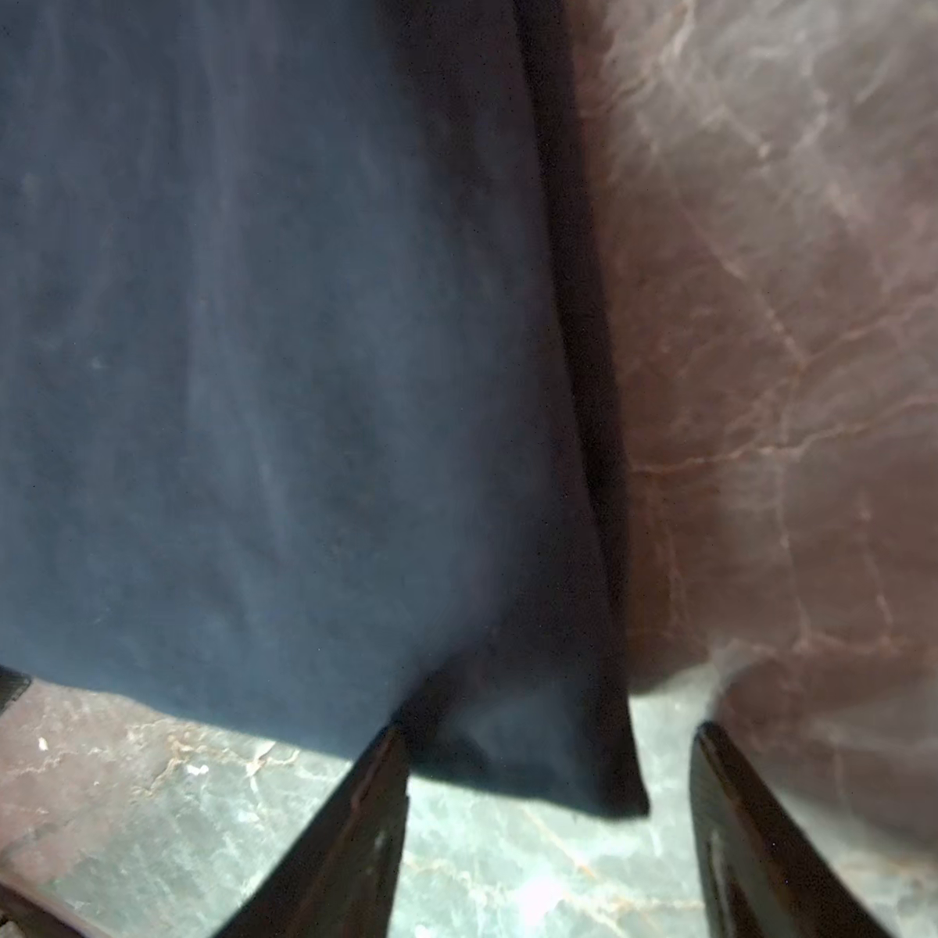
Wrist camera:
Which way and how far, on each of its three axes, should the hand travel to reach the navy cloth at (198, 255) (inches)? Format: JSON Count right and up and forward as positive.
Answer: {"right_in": -2, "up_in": 3, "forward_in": 1}
